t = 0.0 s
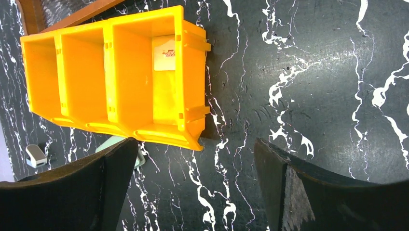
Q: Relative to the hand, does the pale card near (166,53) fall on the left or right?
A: left
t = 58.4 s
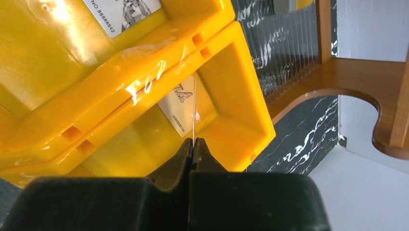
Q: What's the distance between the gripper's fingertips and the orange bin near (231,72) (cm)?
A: 6.6
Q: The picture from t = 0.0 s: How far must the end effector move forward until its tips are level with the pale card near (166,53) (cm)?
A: 20.9
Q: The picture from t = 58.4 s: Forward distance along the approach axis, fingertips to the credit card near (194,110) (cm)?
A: 7.2
